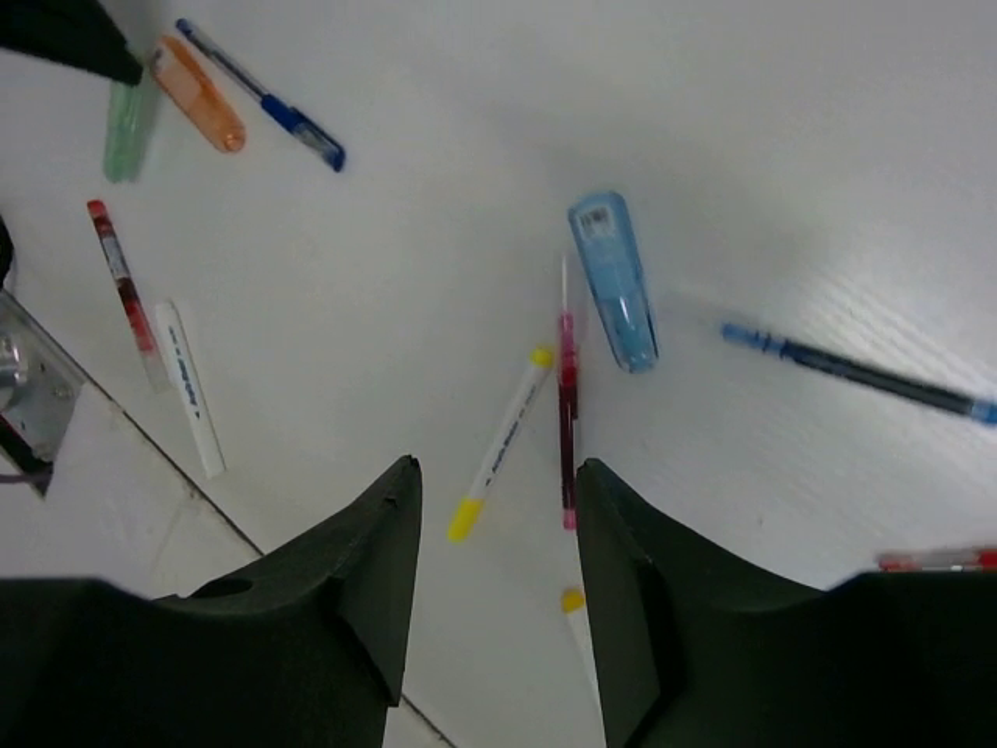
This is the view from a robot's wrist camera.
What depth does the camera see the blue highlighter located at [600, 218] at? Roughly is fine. about 28 centimetres
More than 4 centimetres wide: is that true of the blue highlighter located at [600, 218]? no
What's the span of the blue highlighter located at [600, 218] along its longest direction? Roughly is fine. about 8 centimetres
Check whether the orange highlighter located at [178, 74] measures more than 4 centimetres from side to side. no
